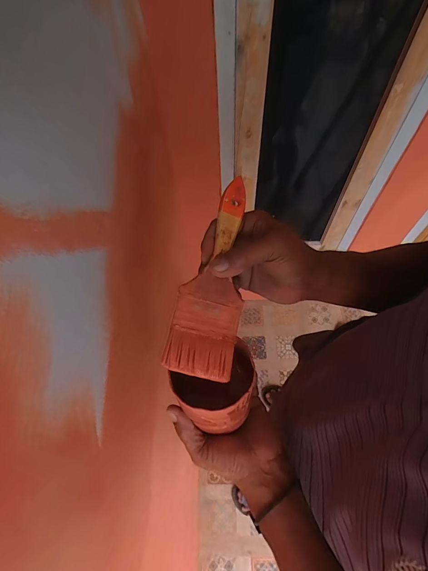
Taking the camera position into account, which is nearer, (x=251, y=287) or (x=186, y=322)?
(x=186, y=322)

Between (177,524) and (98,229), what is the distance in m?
1.230

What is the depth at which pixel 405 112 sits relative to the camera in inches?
28.14

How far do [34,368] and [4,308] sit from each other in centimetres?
5.8

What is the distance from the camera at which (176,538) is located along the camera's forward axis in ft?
3.687

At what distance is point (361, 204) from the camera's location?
98.3 cm

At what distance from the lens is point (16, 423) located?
0.216 meters

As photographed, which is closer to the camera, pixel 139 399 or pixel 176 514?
pixel 139 399

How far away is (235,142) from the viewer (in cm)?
81.8

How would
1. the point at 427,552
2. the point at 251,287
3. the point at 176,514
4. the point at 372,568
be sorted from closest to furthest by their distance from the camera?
1. the point at 427,552
2. the point at 372,568
3. the point at 251,287
4. the point at 176,514

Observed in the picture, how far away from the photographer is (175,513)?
1.150 meters

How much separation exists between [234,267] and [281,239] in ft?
0.190

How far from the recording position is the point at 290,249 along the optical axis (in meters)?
0.310

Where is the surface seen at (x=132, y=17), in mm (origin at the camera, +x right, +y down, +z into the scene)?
(-131, -432, 501)

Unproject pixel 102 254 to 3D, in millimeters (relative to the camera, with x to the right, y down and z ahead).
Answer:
(-129, -36, 361)

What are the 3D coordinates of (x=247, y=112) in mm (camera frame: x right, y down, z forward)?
(81, -420, 756)

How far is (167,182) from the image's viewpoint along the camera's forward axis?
0.855 metres

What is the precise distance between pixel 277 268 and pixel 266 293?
0.055 m

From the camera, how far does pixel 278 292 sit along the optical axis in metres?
0.350

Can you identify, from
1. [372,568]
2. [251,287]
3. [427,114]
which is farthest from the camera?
[427,114]

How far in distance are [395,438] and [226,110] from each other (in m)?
0.752

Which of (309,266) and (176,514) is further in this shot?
(176,514)

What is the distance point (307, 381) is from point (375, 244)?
0.928m
